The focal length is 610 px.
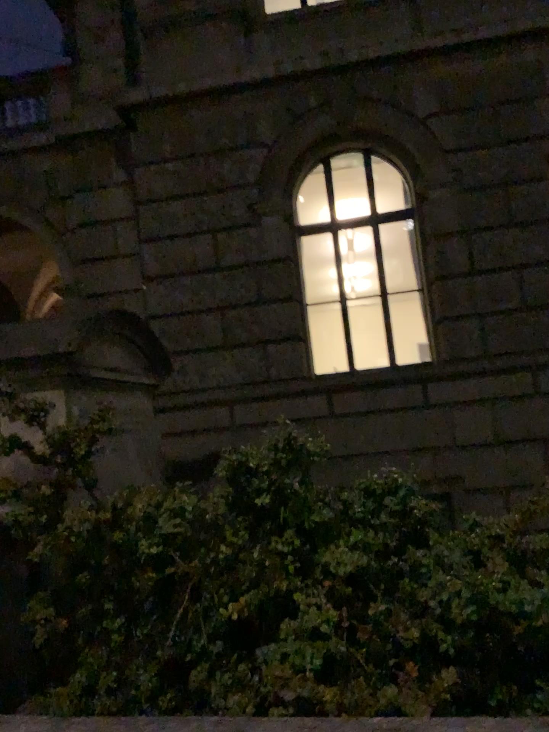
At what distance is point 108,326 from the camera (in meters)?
4.27

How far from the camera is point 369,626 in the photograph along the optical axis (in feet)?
4.68

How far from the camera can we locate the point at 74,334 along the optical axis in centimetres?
380

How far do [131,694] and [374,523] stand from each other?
2.83 ft

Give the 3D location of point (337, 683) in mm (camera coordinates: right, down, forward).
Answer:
(138, 698, 1313)

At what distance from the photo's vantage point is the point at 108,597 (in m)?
2.12

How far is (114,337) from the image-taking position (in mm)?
4328

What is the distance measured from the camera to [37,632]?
2.44 metres

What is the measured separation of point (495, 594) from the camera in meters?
1.29

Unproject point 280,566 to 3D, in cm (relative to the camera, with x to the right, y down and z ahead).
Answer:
(2, 53, 155)

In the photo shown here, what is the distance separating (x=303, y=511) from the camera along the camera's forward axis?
162 centimetres

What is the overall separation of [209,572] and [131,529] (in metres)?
0.23

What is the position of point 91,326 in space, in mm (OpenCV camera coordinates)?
(-1208, -213, 4066)

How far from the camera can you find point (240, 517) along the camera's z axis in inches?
65.7
